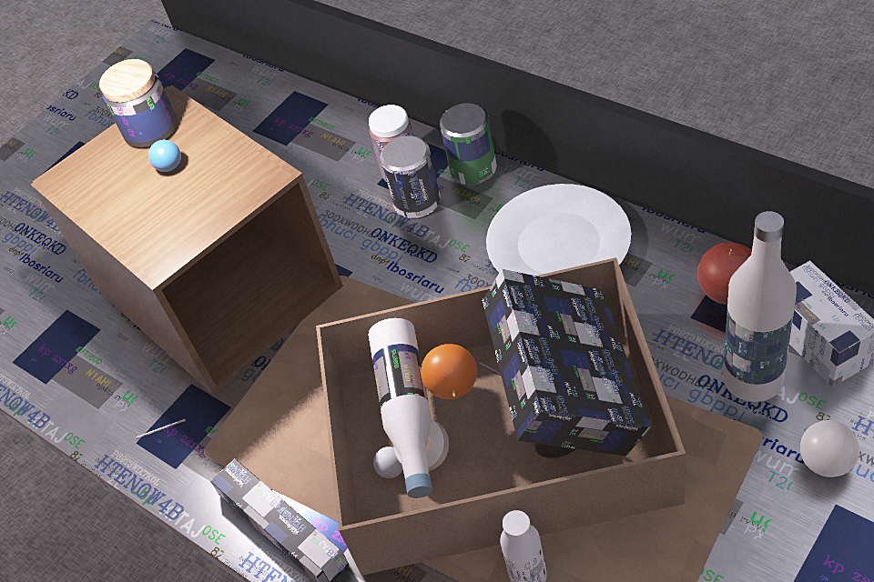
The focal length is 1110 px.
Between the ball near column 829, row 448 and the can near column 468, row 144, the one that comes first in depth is the ball.
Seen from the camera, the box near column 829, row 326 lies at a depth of one hundred thirty-seven centimetres.
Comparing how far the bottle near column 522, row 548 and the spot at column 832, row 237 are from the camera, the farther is the spot at column 832, row 237.
